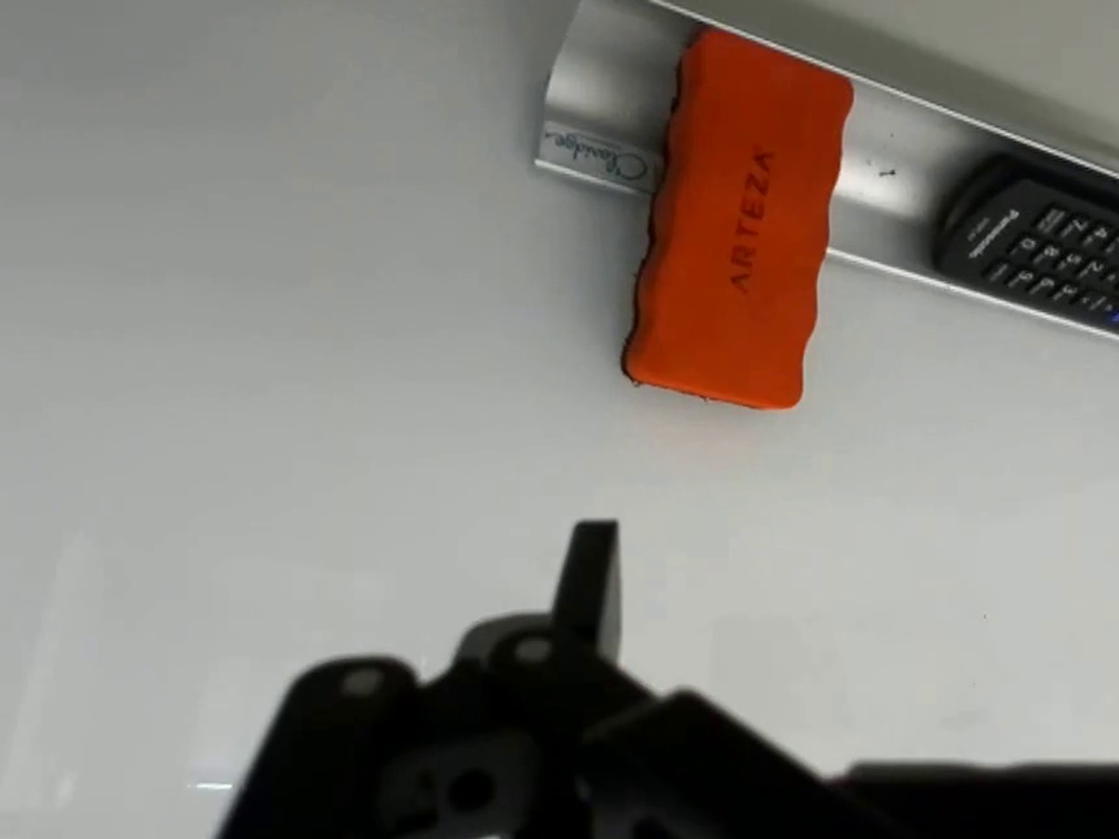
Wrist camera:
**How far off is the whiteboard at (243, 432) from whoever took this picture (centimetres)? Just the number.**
28.4

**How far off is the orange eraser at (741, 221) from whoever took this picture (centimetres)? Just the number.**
29.2

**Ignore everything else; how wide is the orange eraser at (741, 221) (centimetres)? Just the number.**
5.7

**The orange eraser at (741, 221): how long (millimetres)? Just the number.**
111

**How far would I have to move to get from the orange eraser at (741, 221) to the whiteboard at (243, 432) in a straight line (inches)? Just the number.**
6.4

